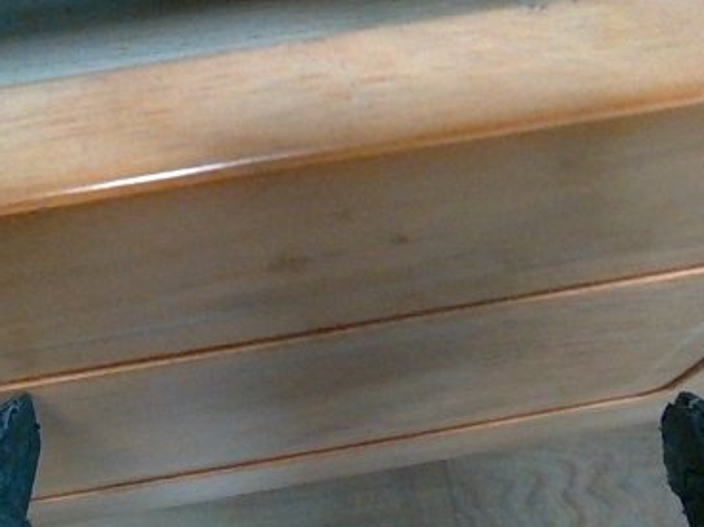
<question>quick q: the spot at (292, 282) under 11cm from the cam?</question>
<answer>Yes.</answer>
